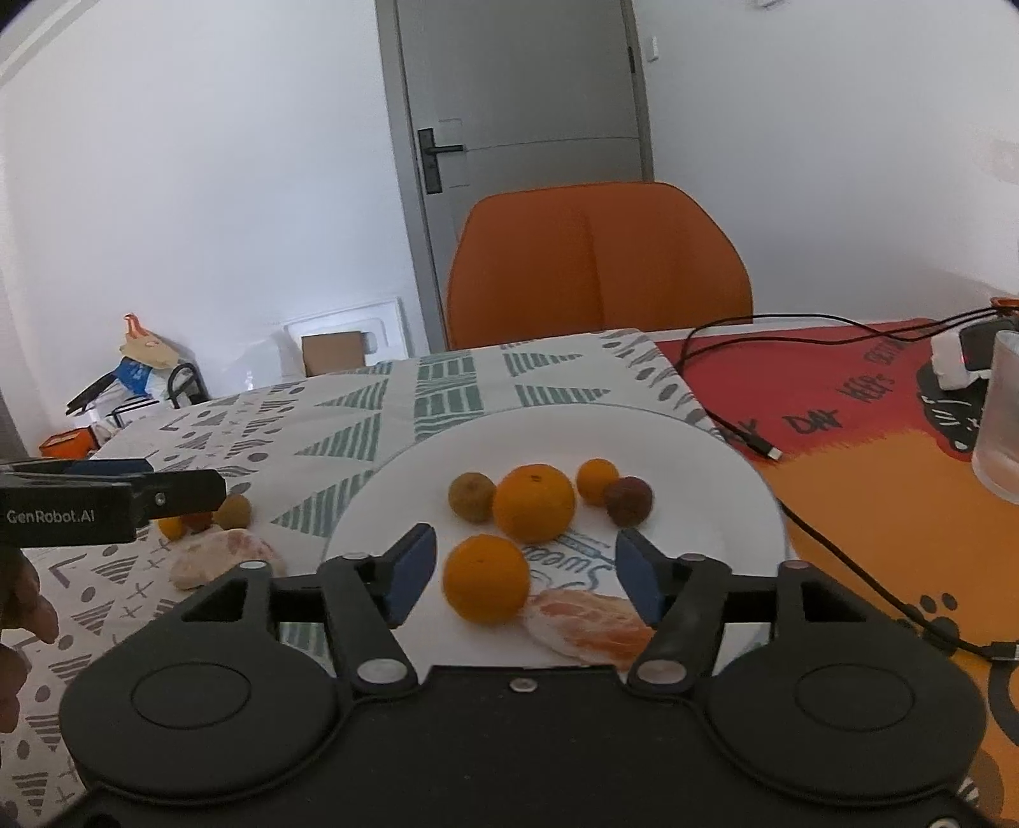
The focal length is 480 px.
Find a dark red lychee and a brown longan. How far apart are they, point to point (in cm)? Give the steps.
Dark red lychee: pixel (629, 502), depth ≈ 22.6 cm
Brown longan: pixel (472, 499), depth ≈ 24.3 cm
Difference across the image ≈ 7.8 cm
Depth difference = 24.3 - 22.6 = 1.7 cm
Distance = √(difference across the image² + depth difference²) = √(7.8² + 1.7²) = 8.0 cm
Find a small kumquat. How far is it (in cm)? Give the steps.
Location: (597, 481)
Opposite edges: (584, 502), (605, 460)
Size in pixels = √((605 - 584)² + (502 - 460)²) = 47 px
Actual size ≈ 2.5 cm
Distance from the camera = focal length · actual size / size in pixels = 480 · 2.5 / 47 = 25.5 cm
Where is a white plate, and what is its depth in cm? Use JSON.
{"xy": [701, 465], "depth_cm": 23.2}
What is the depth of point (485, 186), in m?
1.468
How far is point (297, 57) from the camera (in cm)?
115.3
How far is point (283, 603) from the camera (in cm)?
8.0
